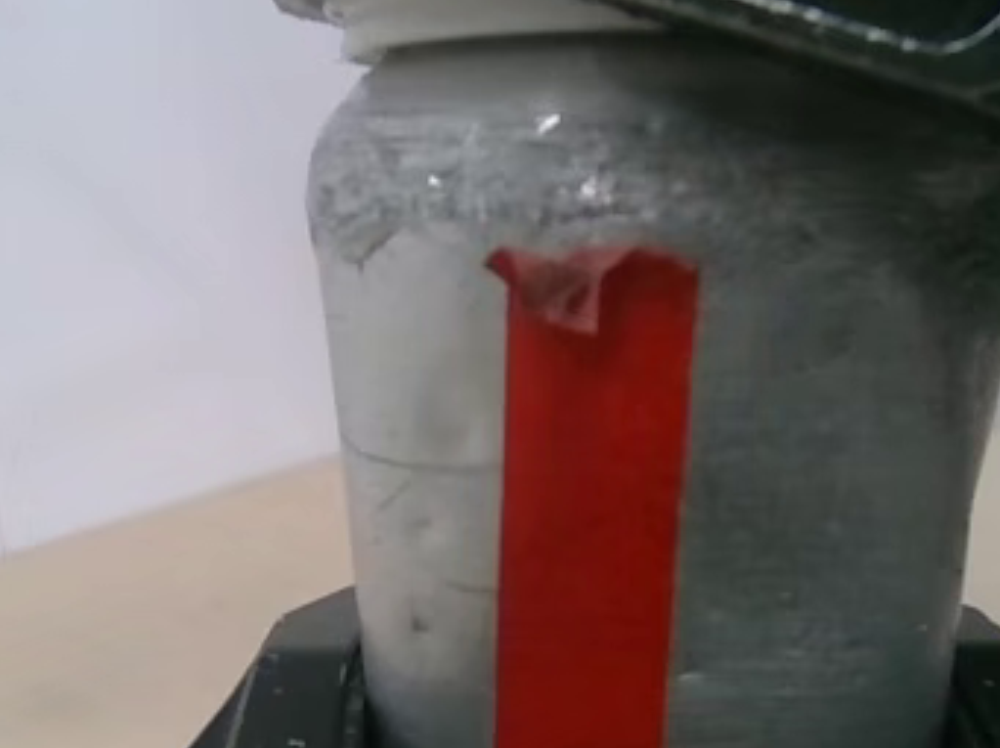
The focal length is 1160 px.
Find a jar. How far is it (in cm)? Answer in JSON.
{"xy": [667, 573], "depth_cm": 6.1}
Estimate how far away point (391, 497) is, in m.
0.066
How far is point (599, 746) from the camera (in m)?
0.064
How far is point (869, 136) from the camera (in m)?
0.058
